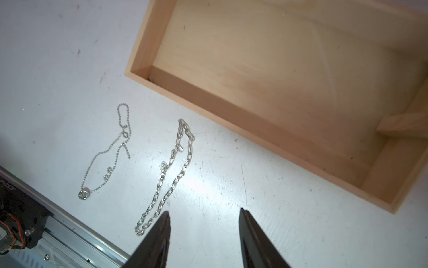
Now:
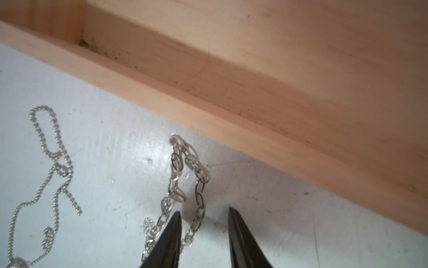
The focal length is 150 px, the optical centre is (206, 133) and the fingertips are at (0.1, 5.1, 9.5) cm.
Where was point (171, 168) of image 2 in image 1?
[178, 134]
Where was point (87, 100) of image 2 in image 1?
[144, 102]
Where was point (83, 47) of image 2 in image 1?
[148, 80]
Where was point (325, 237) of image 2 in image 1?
[247, 171]
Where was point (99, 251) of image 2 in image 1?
[134, 182]
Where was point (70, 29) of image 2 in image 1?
[145, 74]
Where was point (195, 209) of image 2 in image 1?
[187, 155]
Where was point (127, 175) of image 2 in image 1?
[157, 138]
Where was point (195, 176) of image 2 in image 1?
[189, 138]
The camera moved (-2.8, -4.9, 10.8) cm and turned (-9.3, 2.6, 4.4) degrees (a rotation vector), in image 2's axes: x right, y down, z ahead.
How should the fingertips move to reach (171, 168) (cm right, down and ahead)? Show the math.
Match in image 1: (178, 134)
Lens distortion: small
Without the rotation = (178, 134) rotated by (9.3, -2.6, -4.4) degrees = (170, 112)
Parallax in y = 112 - 168 = -56 px
Pixels from centre = 112 - 133 = -21 px
Depth = (focal length × move down - pixels from centre × move ahead) / parallax = (150 × (-4.9) - (-21) × 10.8) / (-56) = (-735 - (-226.8)) / (-56) = -508.2 / (-56) = 9.1 cm
Right of the camera = (x - centre x) × depth / focal length = (171 - 206) × 9.1 / 150 = -2.1 cm
Down from the camera = (y - centre y) × depth / focal length = (168 - 133) × 9.1 / 150 = 2.1 cm
From the fingertips = (right, down, depth) - fingertips = (-2.1, 2.1, 9.1) - (0.1, 5.1, 9.5) = (-2.2, -3.0, -0.4) cm
Is that point where the fingertips would close? no
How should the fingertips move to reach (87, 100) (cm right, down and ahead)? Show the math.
Match in image 1: (144, 102)
Lens distortion: small
Without the rotation = (144, 102) rotated by (9.3, -2.6, -4.4) degrees = (129, 80)
Parallax in x = 129 - 87 = 42 px
Pixels from centre = 129 - 206 = -77 px
Depth = (focal length × move right - pixels from centre × move ahead) / parallax = (150 × (-2.8) - (-77) × 10.8) / 42 = (-420 - (-831.6)) / 42 = 411.6 / 42 = 9.8 cm
Right of the camera ≈ -7.8 cm
Down from the camera ≈ -2.0 cm
From the fingertips = (right, down, depth) - fingertips = (-7.8, -2.0, 9.8) - (0.1, 5.1, 9.5) = (-7.9, -7.1, 0.3) cm
Is that point where the fingertips would close? no
